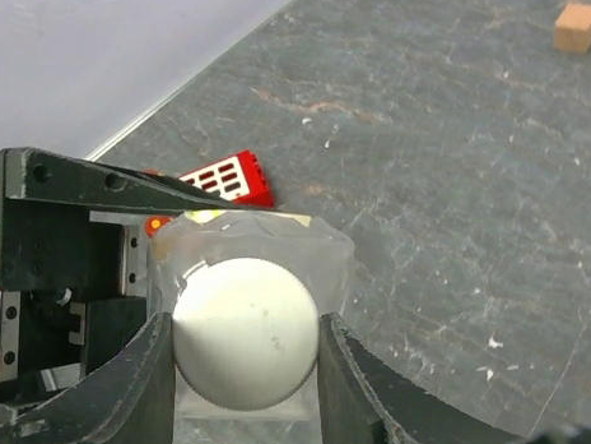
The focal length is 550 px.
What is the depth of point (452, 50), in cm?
57.6
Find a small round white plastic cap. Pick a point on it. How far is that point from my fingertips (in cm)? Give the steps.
Where the fingertips would meet: at (250, 323), depth ≈ 15.0 cm
Small round white plastic cap: at (245, 315), depth ≈ 13.4 cm
Ahead = object depth - fingertip depth = 13.4 - 15.0 = -1.6 cm
Right of the fingertips ≈ -0.1 cm
Down from the fingertips ≈ -0.3 cm
Straight-line distance = √(ahead² + right² + down²) = √((-1.6)² + (-0.1)² + (-0.3)²) = 1.6 cm
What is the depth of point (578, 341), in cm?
40.1
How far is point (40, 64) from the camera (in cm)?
68.8
